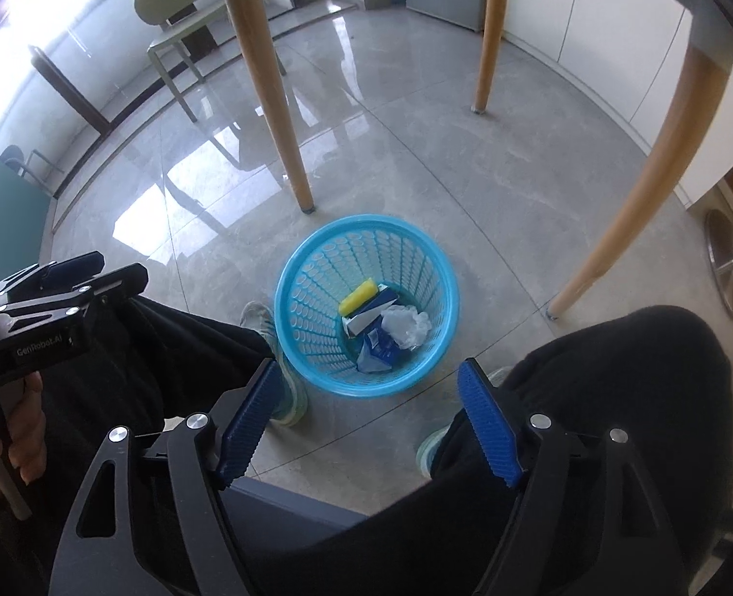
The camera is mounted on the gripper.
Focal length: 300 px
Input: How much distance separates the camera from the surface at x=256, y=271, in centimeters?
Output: 80.0 cm
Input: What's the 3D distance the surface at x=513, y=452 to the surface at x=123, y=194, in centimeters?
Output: 166.9 cm
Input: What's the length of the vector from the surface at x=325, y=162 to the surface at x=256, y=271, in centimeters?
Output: 39.4 cm
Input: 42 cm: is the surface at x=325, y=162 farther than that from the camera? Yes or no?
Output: yes
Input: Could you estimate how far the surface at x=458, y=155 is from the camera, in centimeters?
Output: 80.4 cm
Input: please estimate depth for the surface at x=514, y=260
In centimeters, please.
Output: 69.9 cm
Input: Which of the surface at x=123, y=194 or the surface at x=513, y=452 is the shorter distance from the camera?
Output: the surface at x=513, y=452
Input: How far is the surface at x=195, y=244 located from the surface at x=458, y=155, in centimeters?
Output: 88.3 cm
